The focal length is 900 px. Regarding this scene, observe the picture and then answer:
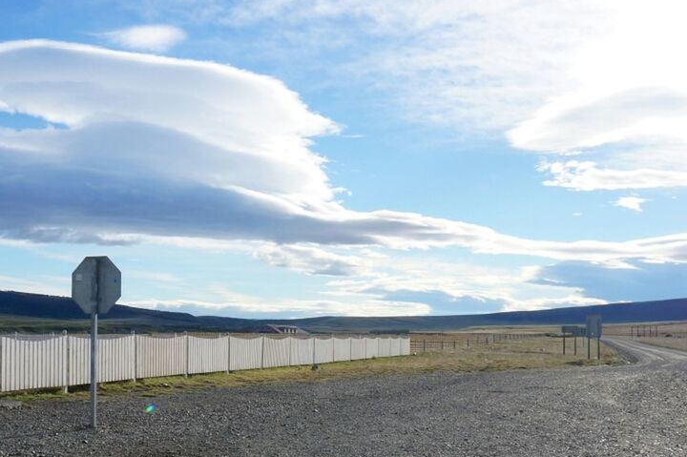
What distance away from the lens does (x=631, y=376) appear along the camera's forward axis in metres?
31.1

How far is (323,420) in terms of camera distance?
1604 centimetres

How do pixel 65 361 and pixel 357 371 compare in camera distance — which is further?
pixel 357 371

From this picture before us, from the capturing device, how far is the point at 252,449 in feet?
39.7

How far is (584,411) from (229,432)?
778cm

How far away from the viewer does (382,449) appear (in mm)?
12201

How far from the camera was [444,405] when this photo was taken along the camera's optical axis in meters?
19.2

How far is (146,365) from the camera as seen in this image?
84.1 ft

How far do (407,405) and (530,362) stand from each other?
92.8 feet

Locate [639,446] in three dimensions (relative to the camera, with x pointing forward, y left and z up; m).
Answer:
(12.96, -4.36, -3.20)

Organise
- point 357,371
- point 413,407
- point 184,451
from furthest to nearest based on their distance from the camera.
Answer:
point 357,371, point 413,407, point 184,451

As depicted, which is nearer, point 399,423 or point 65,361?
point 399,423

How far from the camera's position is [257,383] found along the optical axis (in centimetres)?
2657

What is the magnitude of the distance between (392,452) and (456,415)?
207 inches

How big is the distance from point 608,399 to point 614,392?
2.34m

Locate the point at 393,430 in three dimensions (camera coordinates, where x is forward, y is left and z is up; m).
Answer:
(14.43, -0.82, -3.29)

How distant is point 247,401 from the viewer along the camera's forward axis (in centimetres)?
1981

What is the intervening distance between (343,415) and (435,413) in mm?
1822

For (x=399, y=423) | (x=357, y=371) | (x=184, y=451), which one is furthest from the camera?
(x=357, y=371)

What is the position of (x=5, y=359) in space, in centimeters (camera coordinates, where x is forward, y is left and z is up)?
(1957, 737, -286)

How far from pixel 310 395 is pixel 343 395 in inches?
34.4

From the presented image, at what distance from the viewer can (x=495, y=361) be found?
46.6m

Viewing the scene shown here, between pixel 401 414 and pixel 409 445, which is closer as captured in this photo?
pixel 409 445
